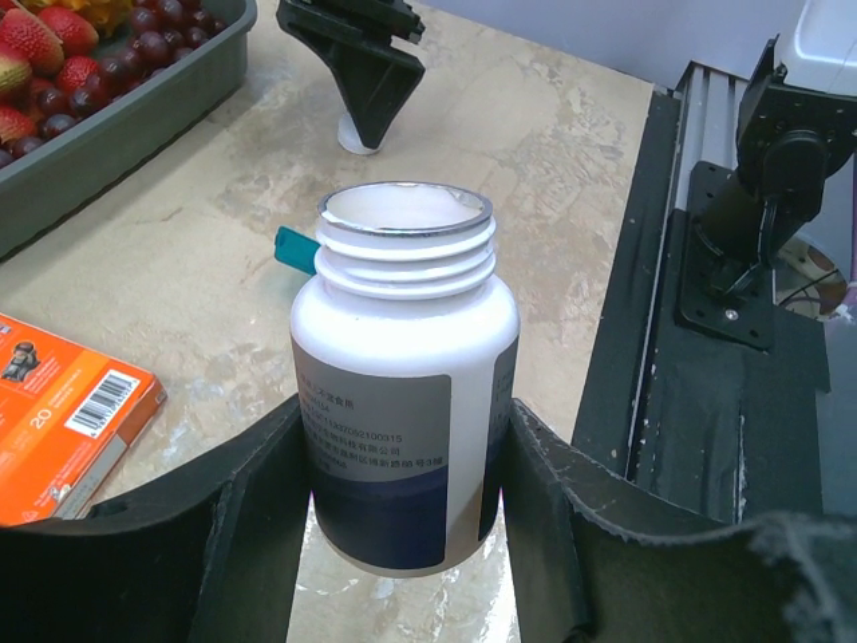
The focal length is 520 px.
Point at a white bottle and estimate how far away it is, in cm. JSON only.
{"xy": [406, 322], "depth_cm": 9.8}
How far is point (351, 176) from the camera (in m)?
0.419
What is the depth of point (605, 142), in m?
0.498
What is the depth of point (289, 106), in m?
0.458
